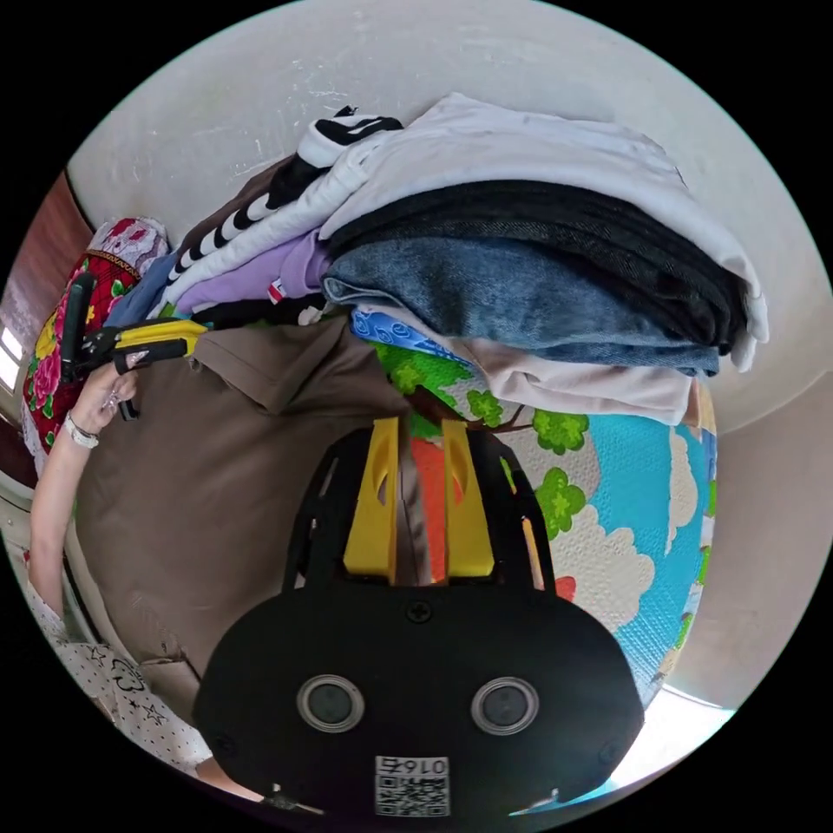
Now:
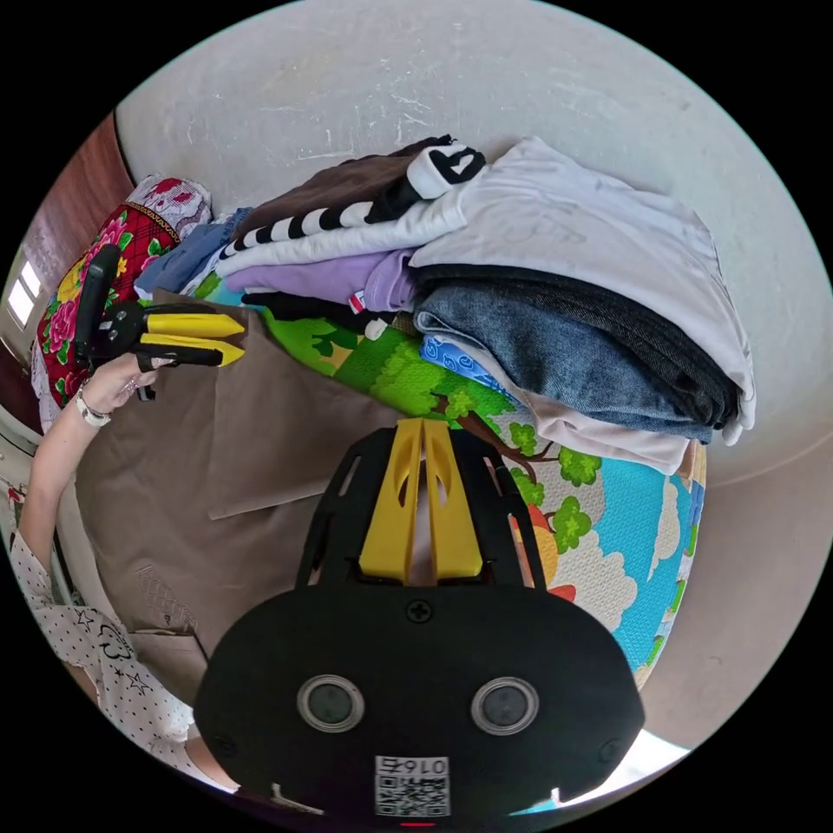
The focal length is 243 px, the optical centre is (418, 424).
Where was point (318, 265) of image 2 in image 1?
[243, 267]
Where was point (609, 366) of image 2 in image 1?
[562, 288]
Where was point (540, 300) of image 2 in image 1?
[449, 225]
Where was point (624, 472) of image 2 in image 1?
[618, 430]
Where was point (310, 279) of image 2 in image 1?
[237, 283]
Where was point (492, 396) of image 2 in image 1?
[442, 365]
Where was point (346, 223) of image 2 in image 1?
[255, 217]
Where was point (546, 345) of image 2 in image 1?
[462, 273]
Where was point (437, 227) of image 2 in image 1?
[335, 191]
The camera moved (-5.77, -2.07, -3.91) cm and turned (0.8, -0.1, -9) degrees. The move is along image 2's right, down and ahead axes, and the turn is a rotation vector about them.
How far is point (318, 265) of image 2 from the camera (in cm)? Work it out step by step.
Match in image 1: (243, 267)
Lens distortion: too large to triangulate
Depth: about 26.8 cm
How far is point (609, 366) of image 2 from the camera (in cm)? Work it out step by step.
Match in image 1: (562, 288)
Lens distortion: too large to triangulate
Depth: about 16.8 cm
